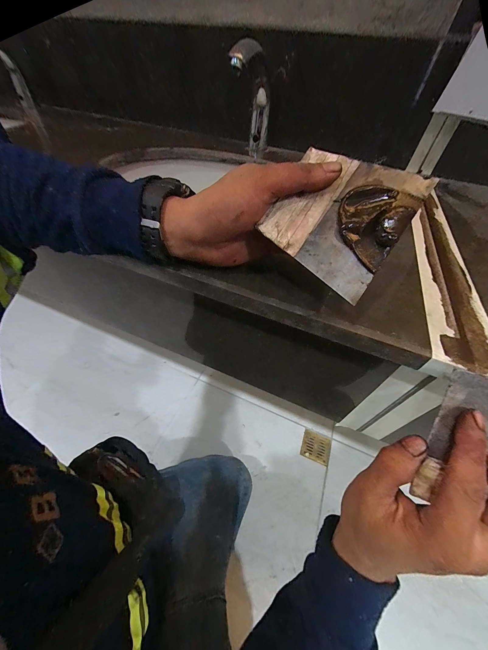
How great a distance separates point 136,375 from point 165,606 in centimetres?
77.8

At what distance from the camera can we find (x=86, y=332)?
3.794 feet

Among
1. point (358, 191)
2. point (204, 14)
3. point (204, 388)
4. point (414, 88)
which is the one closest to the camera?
point (358, 191)

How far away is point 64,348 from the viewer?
3.523 feet

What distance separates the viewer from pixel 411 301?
0.225 metres

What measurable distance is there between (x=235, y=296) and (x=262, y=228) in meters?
0.065

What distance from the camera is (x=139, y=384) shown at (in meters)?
0.990

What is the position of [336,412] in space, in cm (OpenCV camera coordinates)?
(13.1, 12.4, 32.5)

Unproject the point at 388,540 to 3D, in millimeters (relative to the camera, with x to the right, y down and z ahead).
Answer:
(102, 153, 164)

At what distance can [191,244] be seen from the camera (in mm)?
204

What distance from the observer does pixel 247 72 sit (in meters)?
0.440

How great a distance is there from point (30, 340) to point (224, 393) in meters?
0.970

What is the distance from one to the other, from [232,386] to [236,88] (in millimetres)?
924

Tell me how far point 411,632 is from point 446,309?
35.62 inches

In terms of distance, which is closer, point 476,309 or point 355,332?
point 355,332

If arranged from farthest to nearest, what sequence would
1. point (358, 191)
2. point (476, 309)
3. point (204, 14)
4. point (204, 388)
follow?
point (204, 388) > point (204, 14) > point (476, 309) > point (358, 191)

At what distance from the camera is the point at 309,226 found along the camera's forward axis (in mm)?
183

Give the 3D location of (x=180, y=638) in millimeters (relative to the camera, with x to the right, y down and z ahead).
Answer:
(-87, 430, 316)

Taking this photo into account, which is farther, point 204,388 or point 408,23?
point 204,388

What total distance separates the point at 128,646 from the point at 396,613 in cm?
76.1

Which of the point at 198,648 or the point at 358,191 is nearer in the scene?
the point at 358,191

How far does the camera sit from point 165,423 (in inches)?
35.59

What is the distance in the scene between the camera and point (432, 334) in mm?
196
